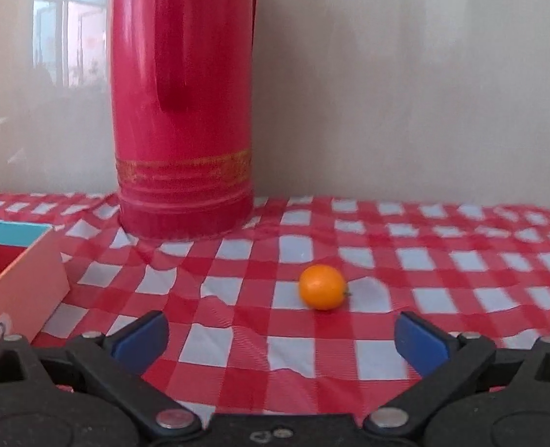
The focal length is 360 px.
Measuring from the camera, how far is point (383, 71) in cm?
40.4

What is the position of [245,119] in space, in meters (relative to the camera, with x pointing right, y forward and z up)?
(-0.029, 0.347, 0.103)

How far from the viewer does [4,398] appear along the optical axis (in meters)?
0.051

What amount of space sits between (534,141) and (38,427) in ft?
1.881

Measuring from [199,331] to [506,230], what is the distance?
36.1 centimetres

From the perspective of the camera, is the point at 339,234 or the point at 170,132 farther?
the point at 339,234

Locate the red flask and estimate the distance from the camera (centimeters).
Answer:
(183, 93), 28.2 centimeters

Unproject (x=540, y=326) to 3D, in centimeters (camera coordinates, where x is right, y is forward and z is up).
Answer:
(20.0, 21.2, -7.8)

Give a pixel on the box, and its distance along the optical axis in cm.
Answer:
(25, 283), 19.3 cm

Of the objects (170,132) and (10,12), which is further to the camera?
(10,12)

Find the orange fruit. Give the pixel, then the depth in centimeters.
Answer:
[323, 287], 23.9 centimeters

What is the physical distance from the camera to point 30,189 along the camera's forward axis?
499mm

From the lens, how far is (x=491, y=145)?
16.70 inches

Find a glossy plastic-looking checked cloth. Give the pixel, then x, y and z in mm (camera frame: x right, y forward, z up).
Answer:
[439,269], at (145, 297, -40)

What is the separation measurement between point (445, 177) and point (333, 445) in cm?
46.5

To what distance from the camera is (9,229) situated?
0.236 m

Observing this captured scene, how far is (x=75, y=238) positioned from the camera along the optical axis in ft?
1.085

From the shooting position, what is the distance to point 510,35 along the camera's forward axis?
36.2 centimetres

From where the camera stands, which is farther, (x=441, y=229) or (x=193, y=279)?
(x=441, y=229)

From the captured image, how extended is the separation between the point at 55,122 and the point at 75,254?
0.898 ft

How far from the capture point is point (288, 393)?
0.181 m
